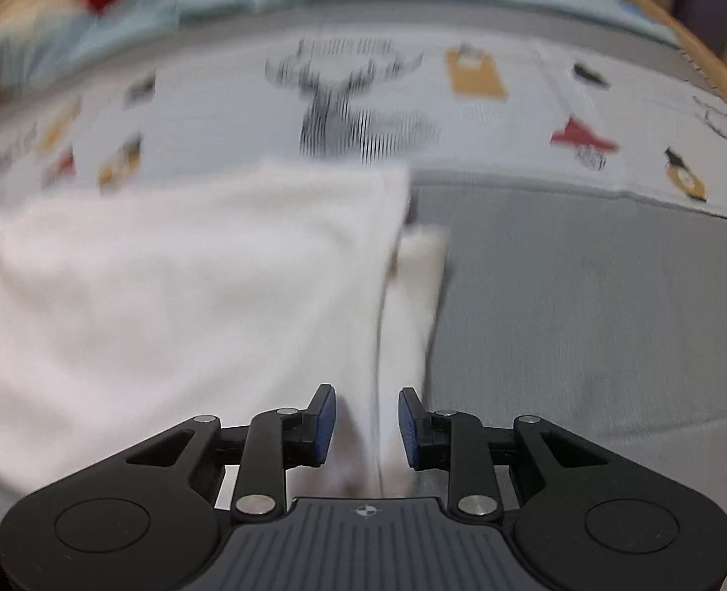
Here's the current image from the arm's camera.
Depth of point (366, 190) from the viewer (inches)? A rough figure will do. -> Estimated at 10 inches.
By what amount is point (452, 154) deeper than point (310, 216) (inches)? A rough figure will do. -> Roughly 2 inches farther from the camera.
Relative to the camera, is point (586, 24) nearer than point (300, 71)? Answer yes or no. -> No.
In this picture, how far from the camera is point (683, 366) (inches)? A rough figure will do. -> It's about 8 inches away.
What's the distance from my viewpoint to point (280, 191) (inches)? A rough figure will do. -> Estimated at 10 inches.
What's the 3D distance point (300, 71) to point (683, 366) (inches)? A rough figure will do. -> It's about 19 inches.
